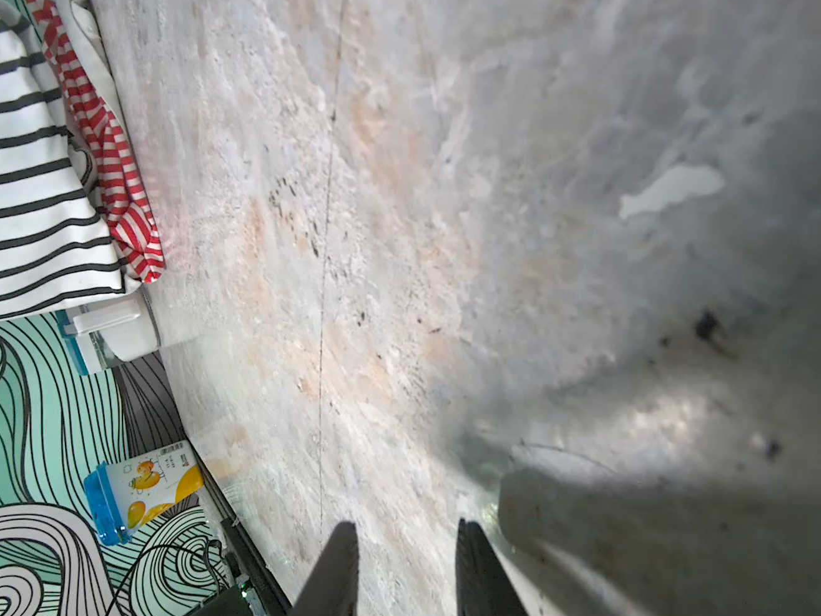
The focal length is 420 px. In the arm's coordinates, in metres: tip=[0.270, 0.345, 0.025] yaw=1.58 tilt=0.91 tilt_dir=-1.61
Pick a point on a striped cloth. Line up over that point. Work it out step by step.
Striped cloth: pixel (119, 180)
Spot straight below the gripper: (455, 500)
Error right in the image ≈ -0.314 m
Error up in the image ≈ 0.035 m
Image right, in the arm's axes = (cos(yaw), sin(yaw)) = (cos(1.58), sin(1.58)) = (-0.009, 1.000)
Image up, in the arm's axes = (-sin(yaw), cos(yaw)) = (-1.000, -0.009)
Move = error right × image right + error up × image up = -0.314 × (-0.009, 1.000) + 0.035 × (-1.000, -0.009) = (-0.032, -0.314) m
Goal = tip + move = (0.270, 0.345) + (-0.032, -0.314) = (0.238, 0.031) m
Length of the move = √((-0.032)² + (-0.314)²) = 0.316 m
Lined up to begin with (within 0.02 m)? 0.316 ≥ 0.02, so no
